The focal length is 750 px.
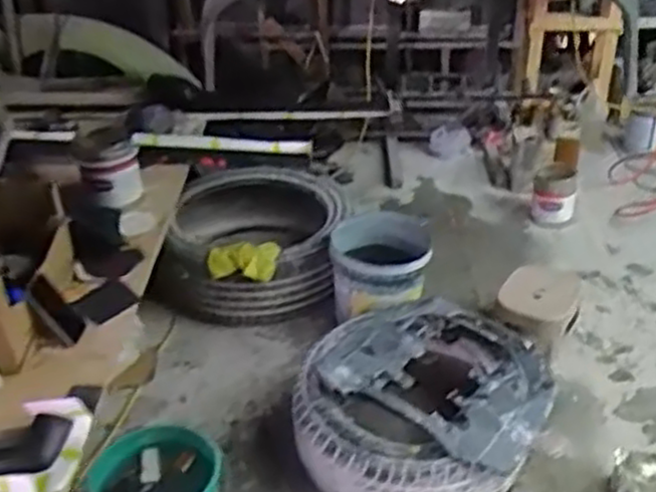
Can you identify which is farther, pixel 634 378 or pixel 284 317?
pixel 284 317

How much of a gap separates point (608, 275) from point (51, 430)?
1865 mm

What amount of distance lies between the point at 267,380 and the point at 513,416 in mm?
728

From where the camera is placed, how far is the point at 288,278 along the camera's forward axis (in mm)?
2365

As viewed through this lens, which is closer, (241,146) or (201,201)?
(241,146)

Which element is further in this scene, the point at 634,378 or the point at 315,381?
the point at 634,378

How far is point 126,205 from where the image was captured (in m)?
2.217

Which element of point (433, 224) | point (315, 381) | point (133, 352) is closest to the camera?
point (315, 381)

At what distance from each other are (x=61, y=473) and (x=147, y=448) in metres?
0.299

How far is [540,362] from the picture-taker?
1.869 meters

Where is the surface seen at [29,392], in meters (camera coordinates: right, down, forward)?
(-0.648, 0.319, 1.678)

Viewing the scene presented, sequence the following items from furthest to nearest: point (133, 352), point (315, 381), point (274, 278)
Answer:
1. point (274, 278)
2. point (133, 352)
3. point (315, 381)

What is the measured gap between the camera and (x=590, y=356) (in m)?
2.234

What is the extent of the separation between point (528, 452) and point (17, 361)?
1223mm

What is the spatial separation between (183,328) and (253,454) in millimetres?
563

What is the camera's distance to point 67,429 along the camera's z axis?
4.947ft

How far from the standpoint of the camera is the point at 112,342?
1890 millimetres

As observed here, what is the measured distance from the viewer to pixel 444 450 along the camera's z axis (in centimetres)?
166.3

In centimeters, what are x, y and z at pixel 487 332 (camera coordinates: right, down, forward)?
(42.4, 23.1, 197.4)

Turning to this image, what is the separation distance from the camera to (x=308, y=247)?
2338 millimetres

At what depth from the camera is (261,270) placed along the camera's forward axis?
2.335m

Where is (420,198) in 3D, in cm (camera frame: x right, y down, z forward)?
(36.3, -18.6, 294.7)

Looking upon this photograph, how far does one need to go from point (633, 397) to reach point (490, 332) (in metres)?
0.496
